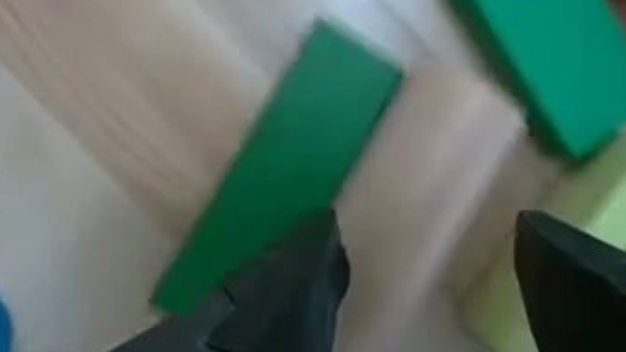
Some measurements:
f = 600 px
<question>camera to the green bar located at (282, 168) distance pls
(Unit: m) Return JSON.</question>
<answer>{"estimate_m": 0.138}</answer>
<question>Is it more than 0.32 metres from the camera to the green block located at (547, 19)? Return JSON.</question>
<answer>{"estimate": false}</answer>
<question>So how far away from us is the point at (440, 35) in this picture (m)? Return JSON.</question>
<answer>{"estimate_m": 0.149}</answer>
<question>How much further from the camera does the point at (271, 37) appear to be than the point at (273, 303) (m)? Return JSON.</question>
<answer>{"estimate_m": 0.076}</answer>
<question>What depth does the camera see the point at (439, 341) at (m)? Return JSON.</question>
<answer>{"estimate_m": 0.154}</answer>
